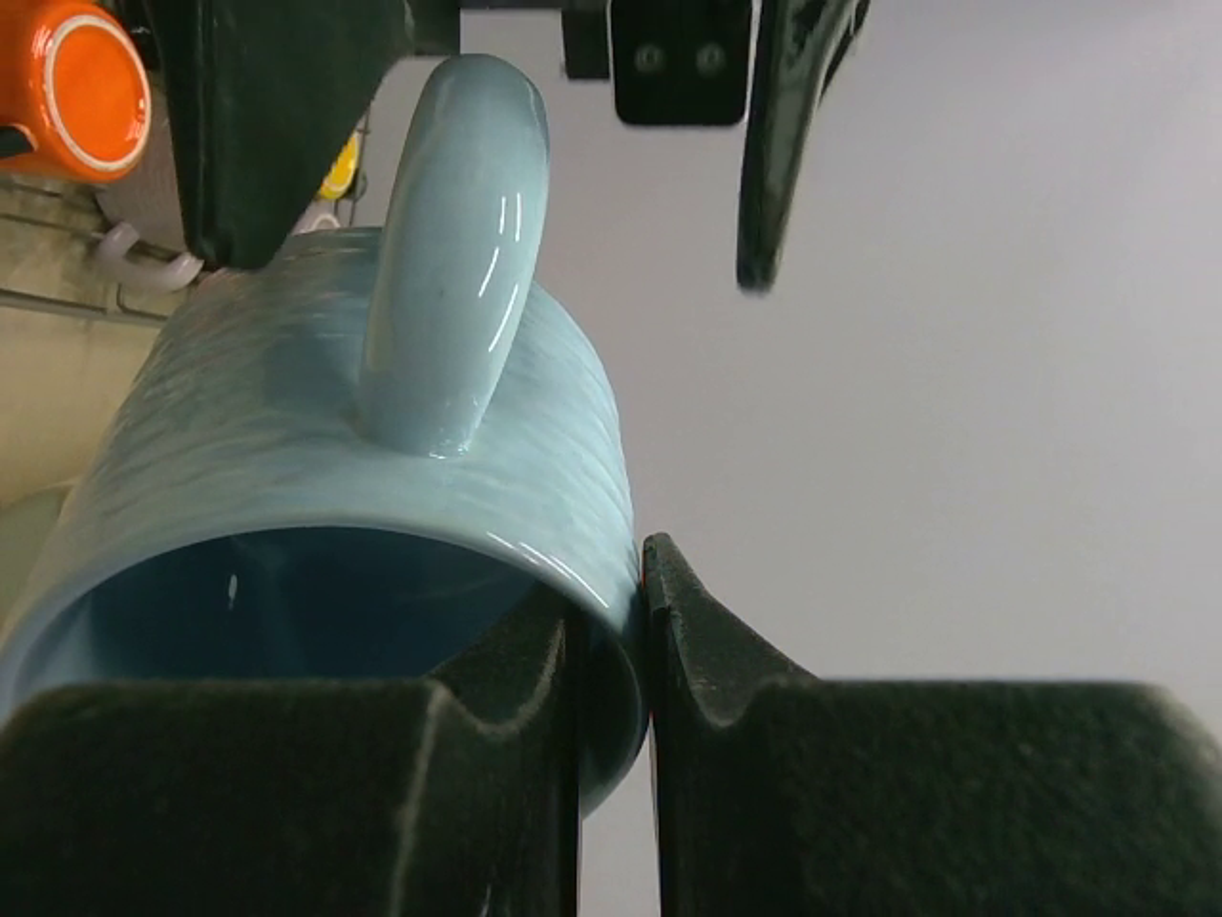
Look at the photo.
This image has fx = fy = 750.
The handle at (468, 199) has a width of 1.7 cm.
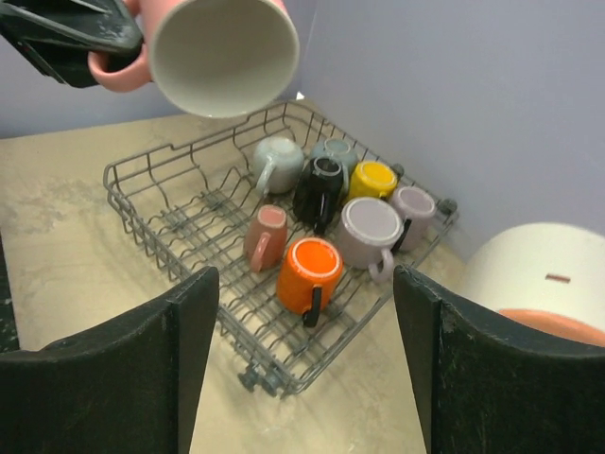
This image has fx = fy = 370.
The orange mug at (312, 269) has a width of 7.9 cm.
